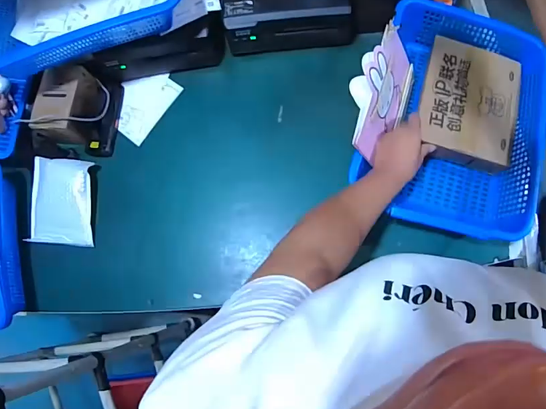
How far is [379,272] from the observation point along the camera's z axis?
325 millimetres

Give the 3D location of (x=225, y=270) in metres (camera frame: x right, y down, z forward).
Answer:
(-0.089, 0.122, 0.760)

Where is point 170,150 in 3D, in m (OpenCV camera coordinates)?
(-0.204, -0.105, 0.806)

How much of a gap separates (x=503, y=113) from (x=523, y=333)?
0.573 m

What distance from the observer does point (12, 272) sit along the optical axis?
718 millimetres

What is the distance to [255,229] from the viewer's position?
78.8 cm

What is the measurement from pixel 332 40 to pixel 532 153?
452mm

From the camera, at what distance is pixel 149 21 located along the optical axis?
67.7cm

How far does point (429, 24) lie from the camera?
2.339 feet

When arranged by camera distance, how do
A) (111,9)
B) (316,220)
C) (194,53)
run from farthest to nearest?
(194,53)
(111,9)
(316,220)

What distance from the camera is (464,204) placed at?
721 millimetres

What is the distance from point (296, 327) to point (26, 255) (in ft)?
2.461

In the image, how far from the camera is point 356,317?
0.274 m

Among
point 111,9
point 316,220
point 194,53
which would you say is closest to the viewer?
point 316,220

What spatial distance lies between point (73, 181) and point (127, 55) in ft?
0.924

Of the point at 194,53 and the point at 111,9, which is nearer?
the point at 111,9

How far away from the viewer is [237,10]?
0.725 metres

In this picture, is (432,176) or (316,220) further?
(432,176)

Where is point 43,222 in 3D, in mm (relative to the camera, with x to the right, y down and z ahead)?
(-486, 47, 782)

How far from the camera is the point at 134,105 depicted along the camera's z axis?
831mm

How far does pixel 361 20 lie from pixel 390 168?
1.099 ft

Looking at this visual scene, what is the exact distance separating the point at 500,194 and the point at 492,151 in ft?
0.267
